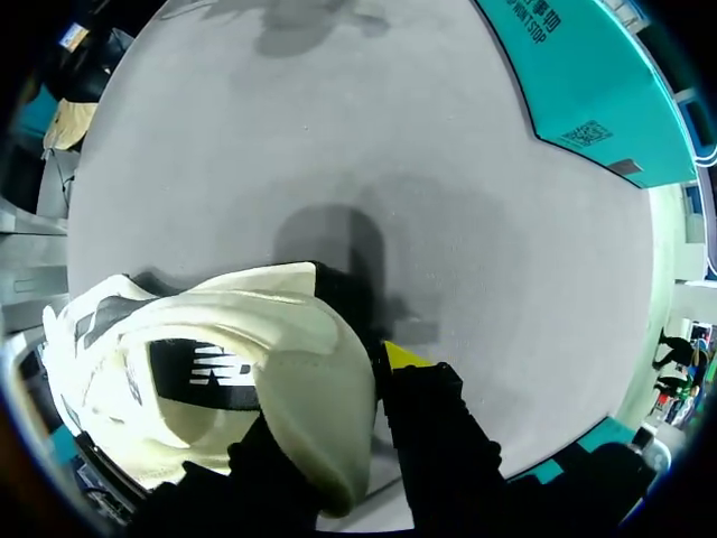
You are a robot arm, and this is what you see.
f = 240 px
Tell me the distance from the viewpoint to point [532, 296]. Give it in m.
0.154 metres
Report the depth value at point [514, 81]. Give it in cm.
14.9 centimetres
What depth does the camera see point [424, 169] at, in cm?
14.9 centimetres
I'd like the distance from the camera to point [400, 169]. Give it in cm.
14.9 centimetres
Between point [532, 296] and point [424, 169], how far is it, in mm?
131 millimetres
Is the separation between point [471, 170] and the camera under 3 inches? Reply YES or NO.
NO
